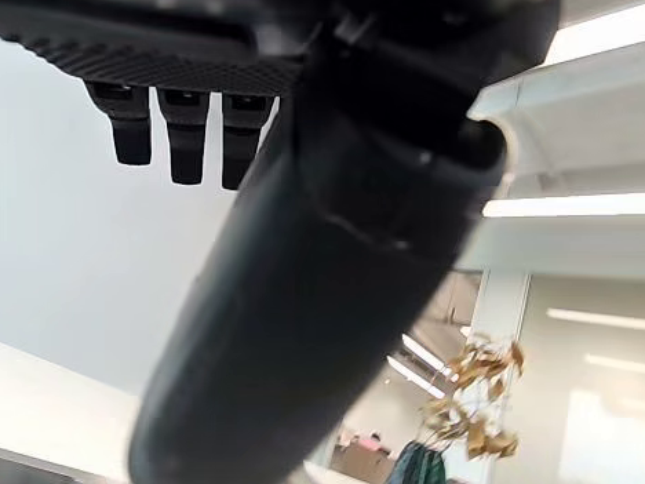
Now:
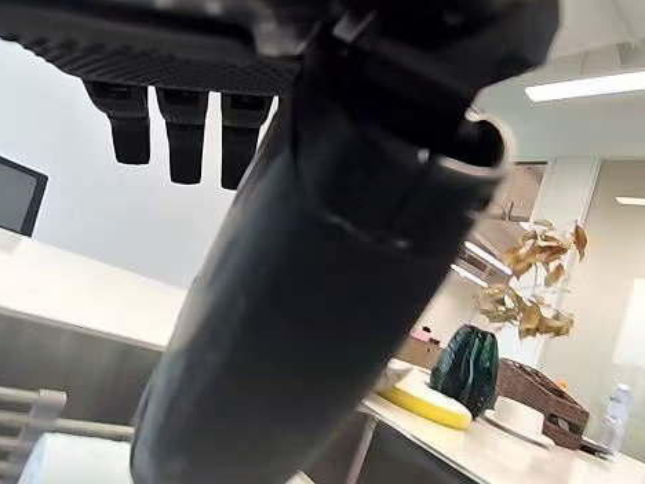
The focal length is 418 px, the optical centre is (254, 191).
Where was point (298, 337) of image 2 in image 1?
on the gripper
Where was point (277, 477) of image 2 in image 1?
on the gripper
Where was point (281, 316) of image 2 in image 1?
on the gripper
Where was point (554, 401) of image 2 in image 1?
out of view
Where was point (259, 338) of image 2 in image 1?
on the gripper
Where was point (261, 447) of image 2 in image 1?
on the gripper
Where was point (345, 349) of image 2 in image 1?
on the gripper
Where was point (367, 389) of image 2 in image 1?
on the gripper
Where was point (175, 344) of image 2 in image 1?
on the gripper
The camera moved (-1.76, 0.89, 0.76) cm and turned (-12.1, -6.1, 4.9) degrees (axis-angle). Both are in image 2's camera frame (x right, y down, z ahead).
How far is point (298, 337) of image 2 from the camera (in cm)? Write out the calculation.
Same point in image 1: it moves with the camera, so can't triangulate
Depth ~ 6.3 cm
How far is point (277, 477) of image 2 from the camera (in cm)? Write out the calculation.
Same point in image 1: it moves with the camera, so can't triangulate
Depth ~ 8.1 cm
